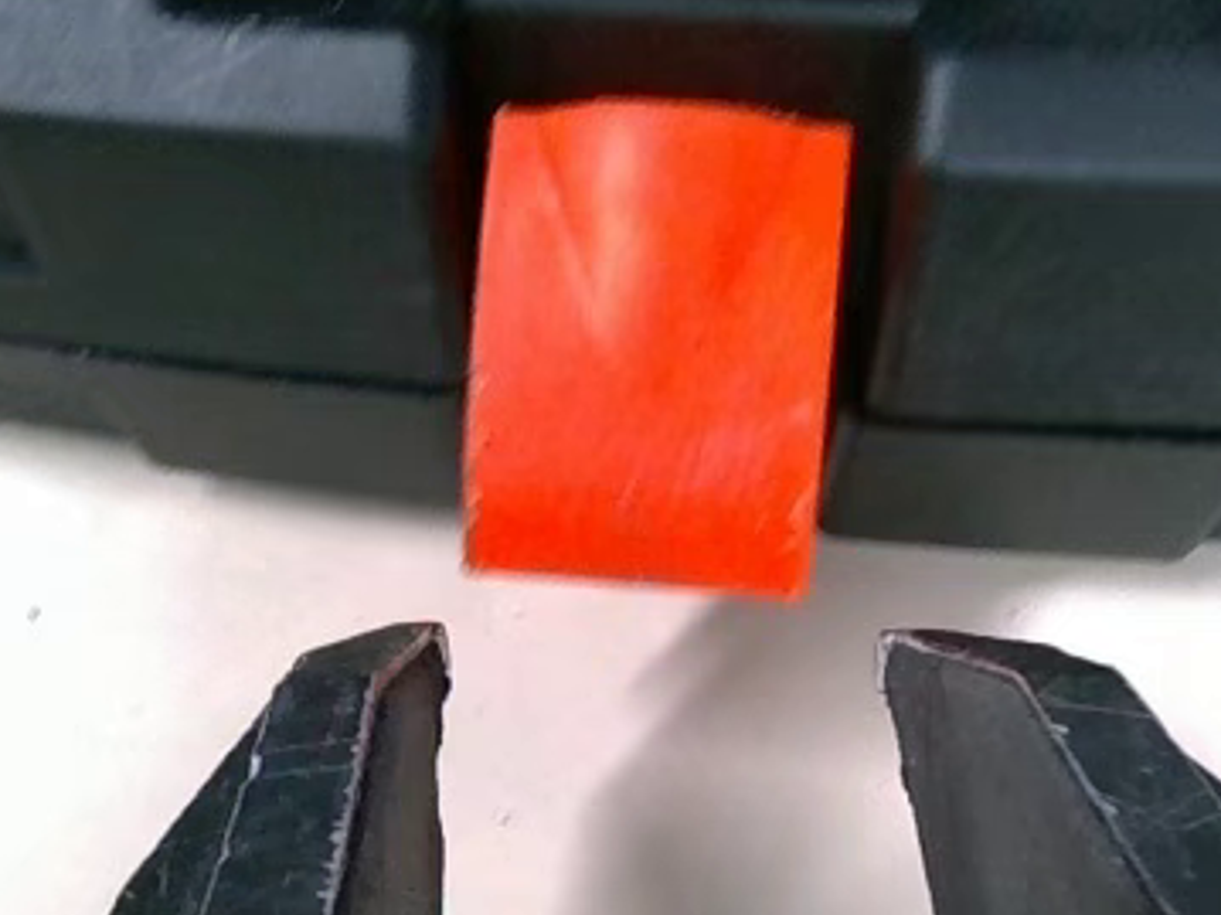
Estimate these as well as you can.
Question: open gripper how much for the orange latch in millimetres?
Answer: 28 mm

